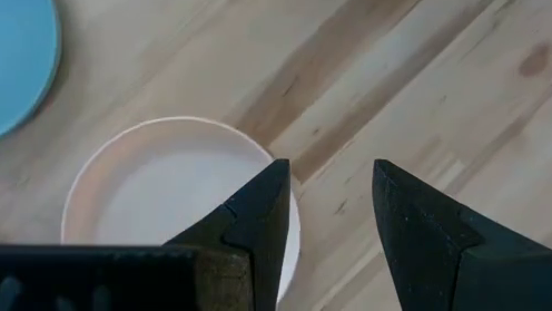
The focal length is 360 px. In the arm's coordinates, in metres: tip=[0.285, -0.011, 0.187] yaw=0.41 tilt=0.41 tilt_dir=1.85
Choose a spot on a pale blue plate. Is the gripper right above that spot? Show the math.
Pale blue plate: at (2, 45)
Spot straight below the gripper: (302, 148)
Offset right in the image ≈ -0.249 m
Offset up in the image ≈ 0.087 m
Image right, in the arm's axes = (cos(yaw), sin(yaw)) = (cos(0.41), sin(0.41)) = (0.917, 0.399)
Image up, in the arm's axes = (-sin(yaw), cos(yaw)) = (-0.399, 0.917)
Move = offset right * image right + offset up * image up = -0.249 * (0.917, 0.399) + 0.087 * (-0.399, 0.917) = (-0.263, -0.020) m
Target = tip + move = (0.285, -0.011) + (-0.263, -0.020) = (0.022, -0.031) m
Distance to move = sqrt((-0.263)^2 + (-0.020)^2) = 0.264 m
Lined up (within 0.02 m)? 0.264 >= 0.02, so no
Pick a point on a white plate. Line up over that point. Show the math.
White plate: at (163, 173)
Spot straight below the gripper: (302, 148)
Offset right in the image ≈ -0.119 m
Offset up in the image ≈ -0.020 m
Image right, in the arm's axes = (cos(yaw), sin(yaw)) = (cos(0.41), sin(0.41)) = (0.917, 0.399)
Image up, in the arm's axes = (-sin(yaw), cos(yaw)) = (-0.399, 0.917)
Move = offset right * image right + offset up * image up = -0.119 * (0.917, 0.399) + (-0.020) * (-0.399, 0.917) = (-0.101, -0.066) m
Target = tip + move = (0.285, -0.011) + (-0.101, -0.066) = (0.184, -0.077) m
Distance to move = sqrt((-0.101)^2 + (-0.066)^2) = 0.121 m
Lined up before moving (within 0.02 m)? 0.121 >= 0.02, so no
